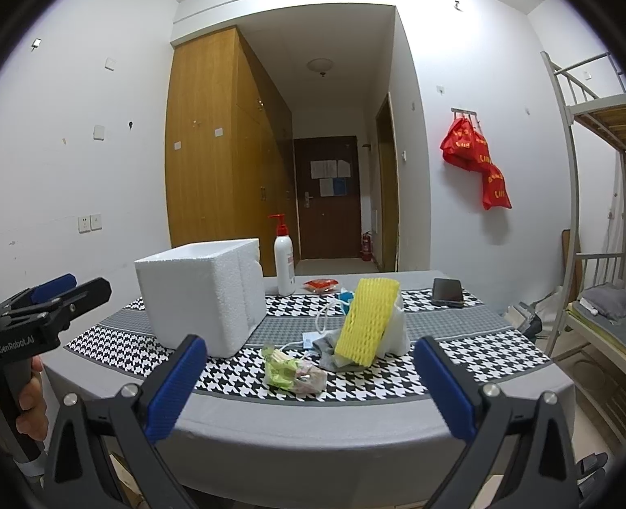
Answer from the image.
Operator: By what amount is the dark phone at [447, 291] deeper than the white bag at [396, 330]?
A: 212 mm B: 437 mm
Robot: A
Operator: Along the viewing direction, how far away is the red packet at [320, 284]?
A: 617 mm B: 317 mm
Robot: A
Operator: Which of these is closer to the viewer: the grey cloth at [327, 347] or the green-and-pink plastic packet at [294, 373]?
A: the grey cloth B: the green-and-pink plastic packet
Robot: B
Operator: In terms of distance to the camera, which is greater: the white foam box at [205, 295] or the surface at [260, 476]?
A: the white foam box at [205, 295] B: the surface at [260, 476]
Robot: A
